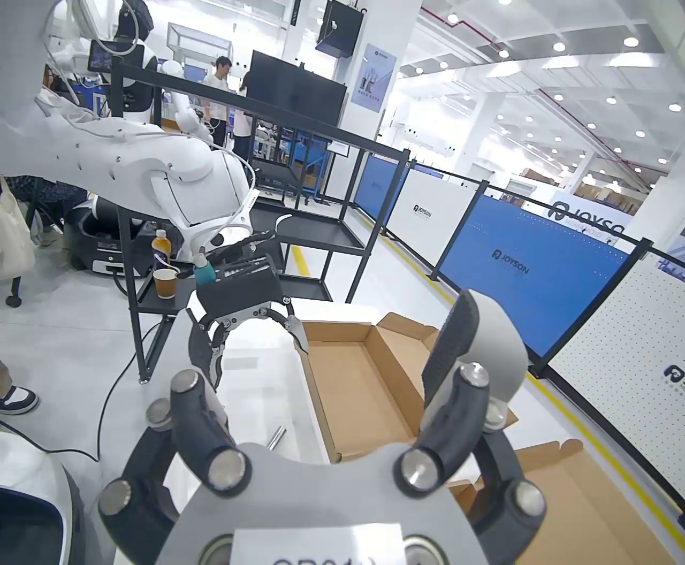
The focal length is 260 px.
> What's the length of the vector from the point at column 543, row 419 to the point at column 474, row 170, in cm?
478.1 cm
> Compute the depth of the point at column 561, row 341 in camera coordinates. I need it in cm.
157.4 cm
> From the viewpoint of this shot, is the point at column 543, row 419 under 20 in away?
No
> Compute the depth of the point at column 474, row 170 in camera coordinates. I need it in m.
4.847 m
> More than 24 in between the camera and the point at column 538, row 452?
No
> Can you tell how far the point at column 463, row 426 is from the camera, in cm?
6.7 cm
